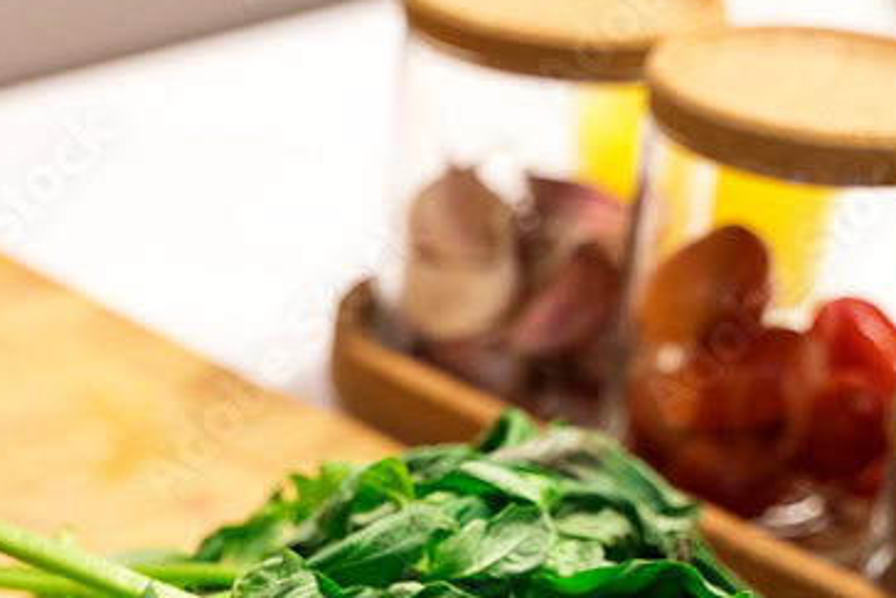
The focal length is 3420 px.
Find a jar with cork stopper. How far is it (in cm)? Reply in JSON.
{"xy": [786, 262], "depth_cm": 76.9}
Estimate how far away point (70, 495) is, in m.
0.794
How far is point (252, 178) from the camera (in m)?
1.016
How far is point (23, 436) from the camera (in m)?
0.819
